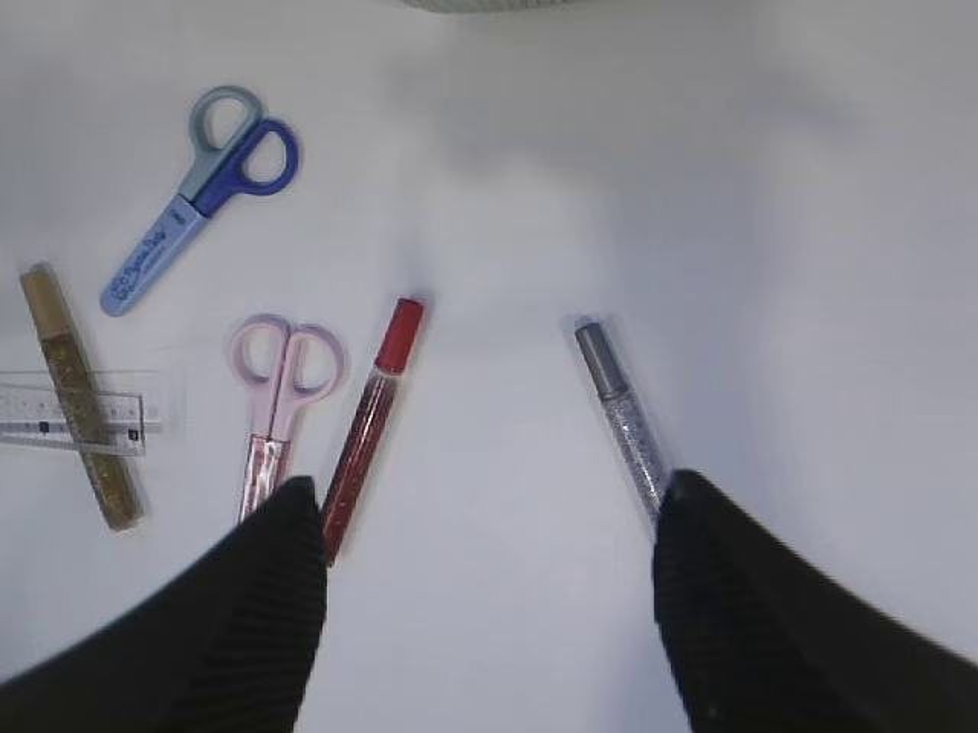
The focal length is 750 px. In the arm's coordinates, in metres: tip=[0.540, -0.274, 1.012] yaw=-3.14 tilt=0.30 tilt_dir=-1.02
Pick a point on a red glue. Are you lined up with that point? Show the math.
Red glue: pixel (370, 419)
Spot straight below the gripper: (553, 311)
Gap right in the image: about -0.081 m
Gap up in the image: about -0.049 m
Image right, in the arm's axes = (cos(yaw), sin(yaw)) = (cos(-3.14), sin(-3.14)) = (-1.000, -0.002)
Image up, in the arm's axes = (-sin(yaw), cos(yaw)) = (0.002, -1.000)
Move = gap right * image right + gap up * image up = -0.081 * (-1.000, -0.002) + (-0.049) * (0.002, -1.000) = (0.081, 0.049) m
Target = tip + move = (0.540, -0.274) + (0.081, 0.049) = (0.621, -0.225) m
Distance to move = sqrt(0.081^2 + 0.049^2) = 0.095 m
Lined up (within 0.02 m)? 0.095 >= 0.02, so no
